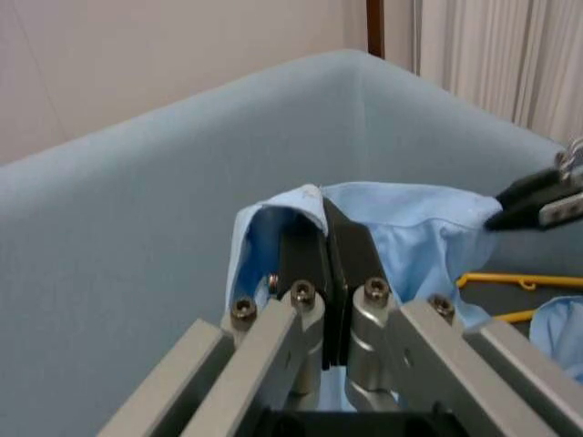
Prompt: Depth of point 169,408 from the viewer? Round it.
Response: I'd estimate 6 cm.

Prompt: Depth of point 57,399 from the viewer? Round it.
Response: I'd estimate 40 cm.

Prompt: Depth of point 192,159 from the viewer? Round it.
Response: I'd estimate 48 cm.

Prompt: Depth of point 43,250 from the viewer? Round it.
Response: I'd estimate 37 cm.

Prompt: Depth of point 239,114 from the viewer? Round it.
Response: I'd estimate 53 cm.

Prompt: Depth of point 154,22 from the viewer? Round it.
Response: I'd estimate 53 cm.

